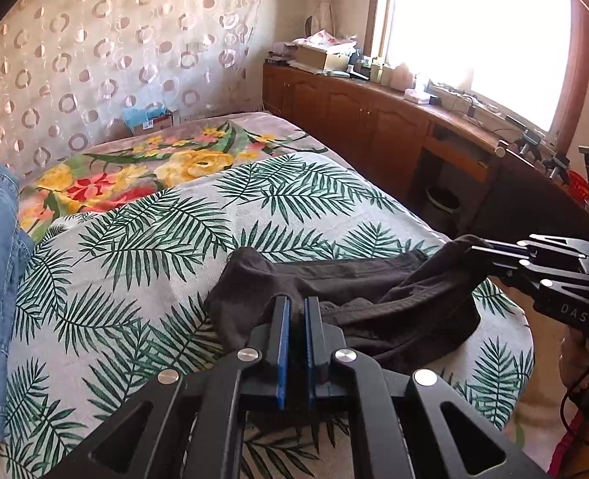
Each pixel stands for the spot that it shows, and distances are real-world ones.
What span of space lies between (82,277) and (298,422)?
260 millimetres

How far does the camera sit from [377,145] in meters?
1.328

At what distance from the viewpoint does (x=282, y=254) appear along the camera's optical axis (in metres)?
0.264

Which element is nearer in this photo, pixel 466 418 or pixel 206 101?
pixel 466 418

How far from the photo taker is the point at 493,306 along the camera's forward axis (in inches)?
9.03

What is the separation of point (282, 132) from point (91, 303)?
112.1cm

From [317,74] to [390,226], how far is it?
60.58 inches

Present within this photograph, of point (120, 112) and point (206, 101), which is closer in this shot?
point (120, 112)

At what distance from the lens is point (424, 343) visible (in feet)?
0.618

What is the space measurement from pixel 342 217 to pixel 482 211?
24.79 inches

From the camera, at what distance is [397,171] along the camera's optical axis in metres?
1.292

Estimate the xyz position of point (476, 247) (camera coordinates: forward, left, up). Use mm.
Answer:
(153, -131, -5)

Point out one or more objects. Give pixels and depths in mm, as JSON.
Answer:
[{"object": "palm-leaf bedspread", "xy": [157, 246], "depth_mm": 255}]

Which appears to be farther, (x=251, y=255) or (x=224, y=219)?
(x=224, y=219)

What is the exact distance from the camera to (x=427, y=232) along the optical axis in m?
0.309

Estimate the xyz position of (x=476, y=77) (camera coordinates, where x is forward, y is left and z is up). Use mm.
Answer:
(1026, -1080, 976)

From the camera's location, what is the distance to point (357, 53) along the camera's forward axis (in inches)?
56.87

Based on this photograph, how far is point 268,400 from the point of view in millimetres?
67
